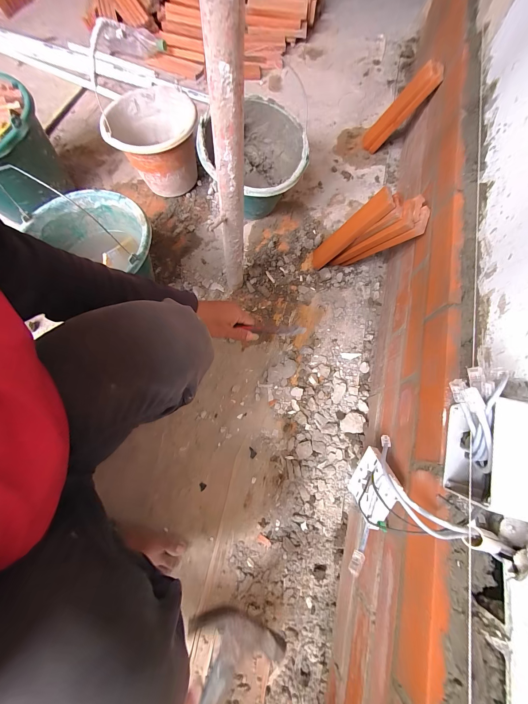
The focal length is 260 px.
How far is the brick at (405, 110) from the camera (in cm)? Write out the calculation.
Endpoints: (441, 63), (365, 150)
Real span ≈ 34.6 cm
Span in pixels = √((441 - 365)² + (150 - 63)²) = 116 px
Depth = focal length × real span / span in pixels = 260 × 34.6 / 116 = 77.6 cm
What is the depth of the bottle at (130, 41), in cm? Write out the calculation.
Endpoints: (97, 33), (165, 50)
Real span ≈ 27.1 cm
Span in pixels = √((165 - 97)² + (50 - 33)²) = 70 px
Depth = focal length × real span / span in pixels = 260 × 27.1 / 70 = 100.7 cm
